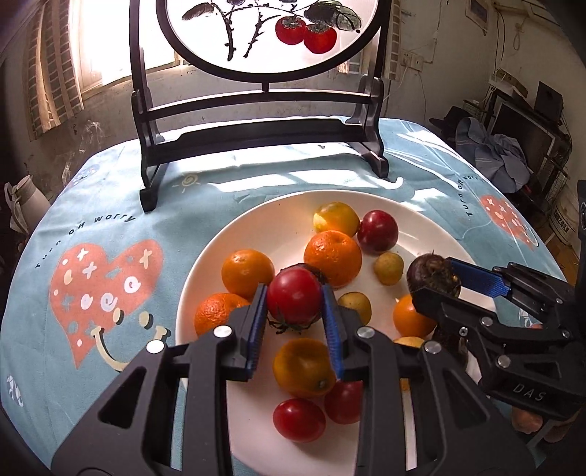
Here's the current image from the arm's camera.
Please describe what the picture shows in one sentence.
Black robotic grippers are positioned over a white bowl of red, orange and yellow produce on a table covered with a blue cloth decorated with hearts, with a dark-framed stand behind it.

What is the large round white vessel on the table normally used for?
It is normally used for holding or serving food.

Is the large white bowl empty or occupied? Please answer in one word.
Occupied

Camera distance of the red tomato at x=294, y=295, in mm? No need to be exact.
104

